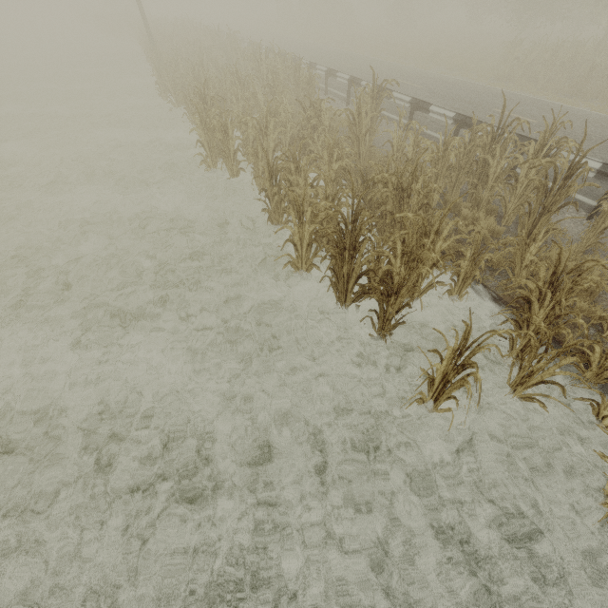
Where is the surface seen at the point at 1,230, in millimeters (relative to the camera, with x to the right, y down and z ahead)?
(-7278, -1771, 7312)

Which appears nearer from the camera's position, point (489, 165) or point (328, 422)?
point (328, 422)

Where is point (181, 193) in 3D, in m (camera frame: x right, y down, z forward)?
(-3.40, -3.09, 8.48)

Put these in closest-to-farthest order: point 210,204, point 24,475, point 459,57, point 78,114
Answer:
1. point 24,475
2. point 210,204
3. point 78,114
4. point 459,57

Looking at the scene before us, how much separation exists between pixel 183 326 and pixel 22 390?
7.65 ft

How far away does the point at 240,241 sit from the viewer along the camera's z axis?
6.82 m

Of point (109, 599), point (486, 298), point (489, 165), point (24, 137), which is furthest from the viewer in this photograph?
point (24, 137)

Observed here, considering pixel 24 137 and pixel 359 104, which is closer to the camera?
pixel 359 104

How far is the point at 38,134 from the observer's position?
1205 centimetres

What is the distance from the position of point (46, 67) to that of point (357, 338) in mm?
30680

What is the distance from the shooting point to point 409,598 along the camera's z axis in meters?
2.83

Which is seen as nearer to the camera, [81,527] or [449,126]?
[81,527]

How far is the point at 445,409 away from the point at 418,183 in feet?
11.9

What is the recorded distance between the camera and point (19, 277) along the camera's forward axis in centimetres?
610

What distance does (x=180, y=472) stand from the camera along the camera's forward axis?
3.60 meters

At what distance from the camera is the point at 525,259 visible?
4.50 m

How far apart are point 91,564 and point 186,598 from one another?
105cm

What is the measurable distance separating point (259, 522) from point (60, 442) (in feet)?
9.06

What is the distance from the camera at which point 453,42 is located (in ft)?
81.5

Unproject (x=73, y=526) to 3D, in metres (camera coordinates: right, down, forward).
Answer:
(-2.47, 2.39, 3.26)

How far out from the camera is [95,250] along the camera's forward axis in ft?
22.0
